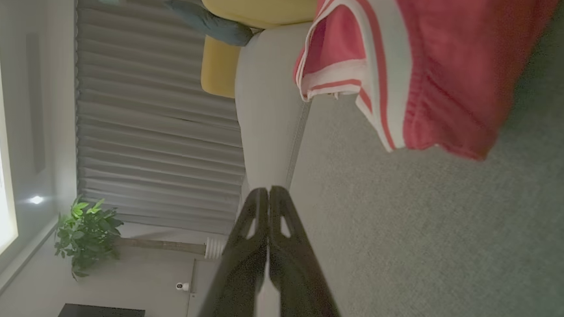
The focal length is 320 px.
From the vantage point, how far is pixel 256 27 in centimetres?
183.4

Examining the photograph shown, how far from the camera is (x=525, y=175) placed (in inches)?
5.23

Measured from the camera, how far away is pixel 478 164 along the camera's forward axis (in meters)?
0.154

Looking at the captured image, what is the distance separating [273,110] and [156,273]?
3.304 meters

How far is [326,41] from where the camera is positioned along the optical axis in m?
0.228

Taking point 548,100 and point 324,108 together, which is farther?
point 324,108

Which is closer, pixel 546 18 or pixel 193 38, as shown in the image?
pixel 546 18

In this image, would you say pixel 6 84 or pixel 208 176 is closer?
pixel 6 84

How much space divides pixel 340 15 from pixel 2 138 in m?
3.722

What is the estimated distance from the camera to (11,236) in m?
3.095

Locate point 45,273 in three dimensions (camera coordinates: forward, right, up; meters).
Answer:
(3.079, -2.431, -1.186)

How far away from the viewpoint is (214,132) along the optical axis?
395.4 cm

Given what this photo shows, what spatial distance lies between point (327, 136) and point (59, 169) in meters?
4.465

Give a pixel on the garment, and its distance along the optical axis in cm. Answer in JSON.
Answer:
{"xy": [433, 10], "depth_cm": 12.9}

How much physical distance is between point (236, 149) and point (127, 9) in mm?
1945

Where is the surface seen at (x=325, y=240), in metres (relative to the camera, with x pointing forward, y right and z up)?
(0.294, 0.040, -0.076)

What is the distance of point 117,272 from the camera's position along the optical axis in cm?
330.5

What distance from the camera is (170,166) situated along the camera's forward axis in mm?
4016
